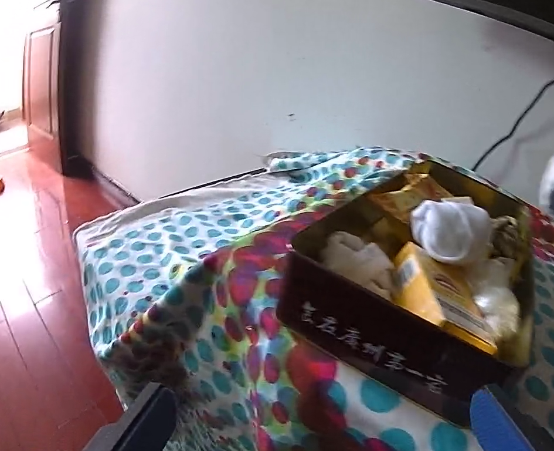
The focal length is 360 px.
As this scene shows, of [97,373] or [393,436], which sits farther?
[97,373]

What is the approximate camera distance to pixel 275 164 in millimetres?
823

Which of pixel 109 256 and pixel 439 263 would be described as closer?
pixel 439 263

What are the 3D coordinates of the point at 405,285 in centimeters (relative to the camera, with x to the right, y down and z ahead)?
(8.3, 3.8, 22.1)

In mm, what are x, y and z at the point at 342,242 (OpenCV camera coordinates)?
(45, 12, 249)

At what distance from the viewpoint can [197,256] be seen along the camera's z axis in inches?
20.82

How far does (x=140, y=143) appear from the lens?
1.32 metres

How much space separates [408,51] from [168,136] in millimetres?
846

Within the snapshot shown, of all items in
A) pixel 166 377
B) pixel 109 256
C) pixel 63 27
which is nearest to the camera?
pixel 166 377

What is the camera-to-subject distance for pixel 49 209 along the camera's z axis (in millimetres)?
1500

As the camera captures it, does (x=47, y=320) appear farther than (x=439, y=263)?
Yes

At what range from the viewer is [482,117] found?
0.54m

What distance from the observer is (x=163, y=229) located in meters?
0.58

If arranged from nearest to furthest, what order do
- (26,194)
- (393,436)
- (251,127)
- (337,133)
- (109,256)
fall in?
(393,436)
(109,256)
(337,133)
(251,127)
(26,194)

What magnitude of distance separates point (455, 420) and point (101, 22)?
1884mm

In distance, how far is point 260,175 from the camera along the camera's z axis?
32.76 inches

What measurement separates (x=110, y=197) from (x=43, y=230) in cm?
38.0

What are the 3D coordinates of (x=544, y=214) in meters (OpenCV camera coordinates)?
(0.427, -0.033, 0.465)

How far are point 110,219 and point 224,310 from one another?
0.40 m

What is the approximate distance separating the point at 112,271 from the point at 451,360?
0.45 m

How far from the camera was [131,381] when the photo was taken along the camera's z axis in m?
0.43

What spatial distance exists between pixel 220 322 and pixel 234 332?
0.02m

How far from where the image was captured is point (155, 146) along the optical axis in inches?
49.30
